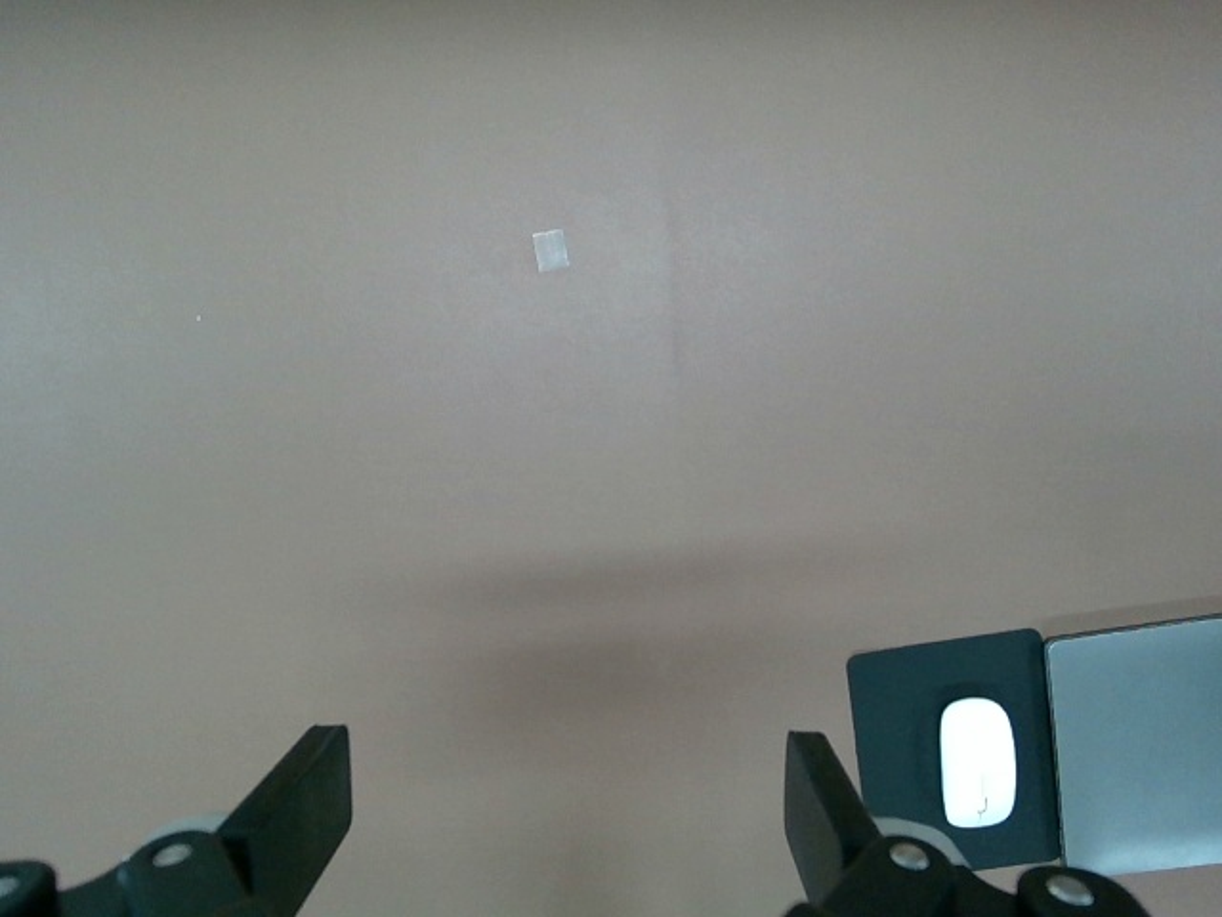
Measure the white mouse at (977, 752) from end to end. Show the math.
Real size ≈ 11.0 cm
Endpoints: (975, 697), (981, 825)
Size in pixels = √((981 − 975)² + (825 − 697)²) = 128 px
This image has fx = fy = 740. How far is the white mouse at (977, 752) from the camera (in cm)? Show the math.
Depth = focal length × real size / size in pixels = 740 × 11.0 / 128 = 63.6 cm
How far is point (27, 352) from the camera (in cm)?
59.4
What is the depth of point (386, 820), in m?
0.63
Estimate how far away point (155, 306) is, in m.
0.59
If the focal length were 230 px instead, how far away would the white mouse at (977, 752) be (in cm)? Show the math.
Depth = focal length × real size / size in pixels = 230 × 11.0 / 128 = 19.8 cm
